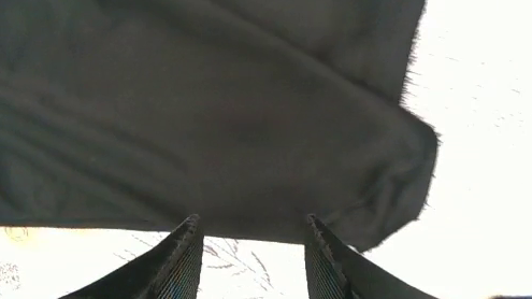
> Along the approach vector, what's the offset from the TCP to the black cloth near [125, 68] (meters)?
0.105 metres along the approach axis.
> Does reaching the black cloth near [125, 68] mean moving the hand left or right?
The answer is left.
